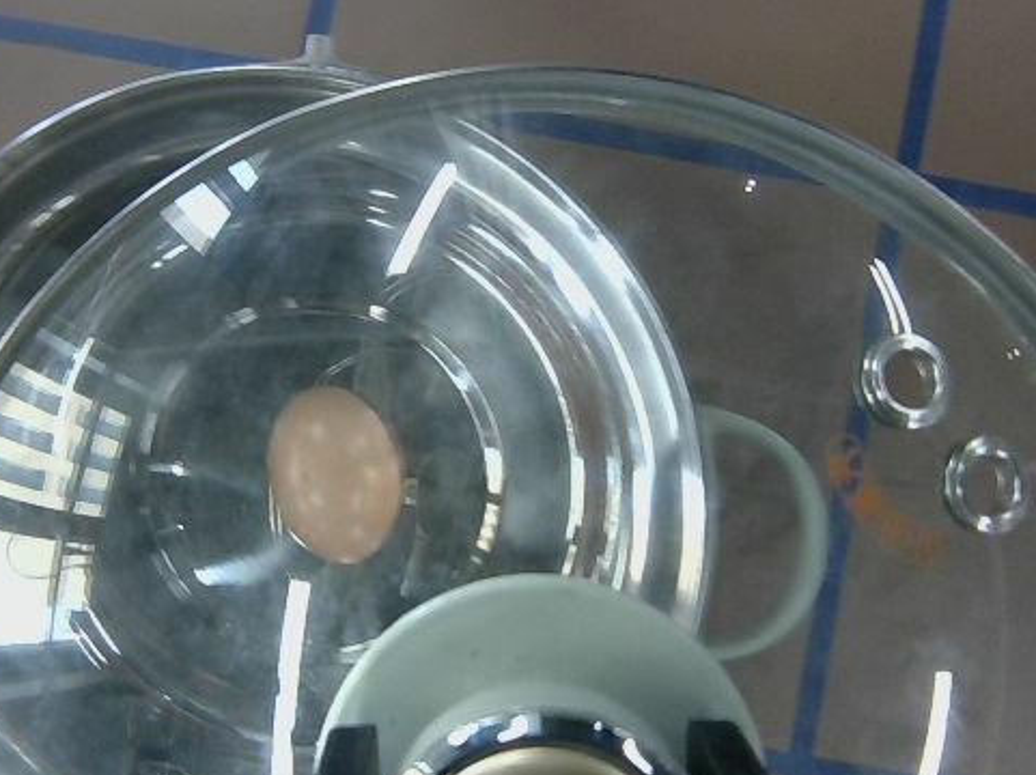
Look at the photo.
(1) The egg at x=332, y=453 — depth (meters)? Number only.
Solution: 0.284
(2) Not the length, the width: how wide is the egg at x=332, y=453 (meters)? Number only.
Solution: 0.039
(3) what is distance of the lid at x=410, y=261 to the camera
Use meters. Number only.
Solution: 0.252
